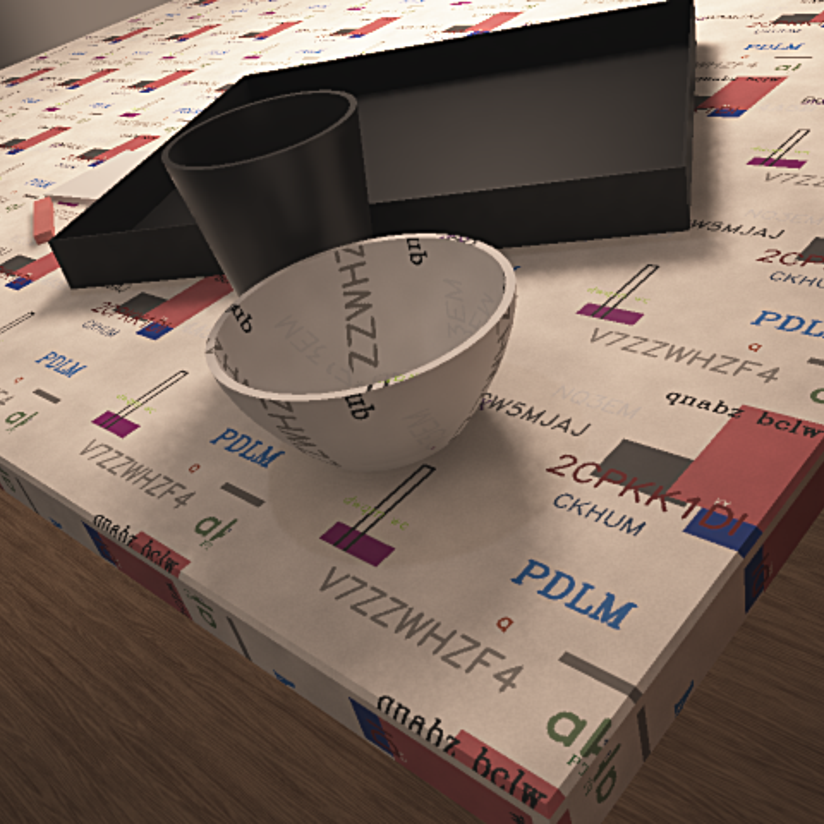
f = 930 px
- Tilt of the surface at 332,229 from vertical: 8°
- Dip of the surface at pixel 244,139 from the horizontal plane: 82°
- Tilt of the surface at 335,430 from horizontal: 69°
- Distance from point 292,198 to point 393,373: 84 millimetres
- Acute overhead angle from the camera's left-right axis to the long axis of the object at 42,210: 70°
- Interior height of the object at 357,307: 49 millimetres
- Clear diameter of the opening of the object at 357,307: 110 millimetres
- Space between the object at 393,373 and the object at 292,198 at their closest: 10 millimetres
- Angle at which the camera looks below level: 34°
